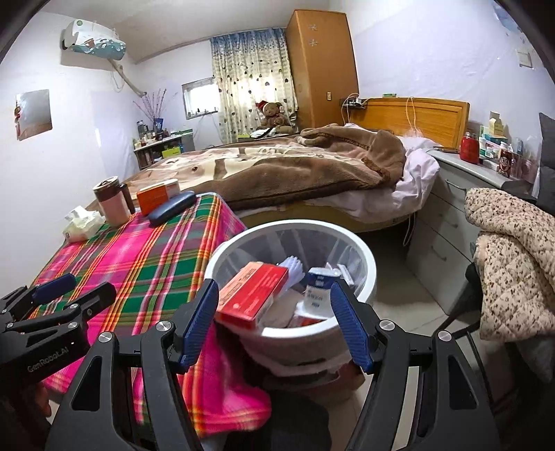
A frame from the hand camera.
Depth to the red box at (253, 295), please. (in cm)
22.6 centimetres
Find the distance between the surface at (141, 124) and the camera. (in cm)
220.3 centimetres
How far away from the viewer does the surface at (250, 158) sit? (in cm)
127.8 centimetres
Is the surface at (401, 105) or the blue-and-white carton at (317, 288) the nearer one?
The blue-and-white carton at (317, 288)
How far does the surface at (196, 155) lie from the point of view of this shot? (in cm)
167.2 centimetres
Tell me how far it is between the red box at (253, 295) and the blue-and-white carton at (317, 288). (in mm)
85 millimetres
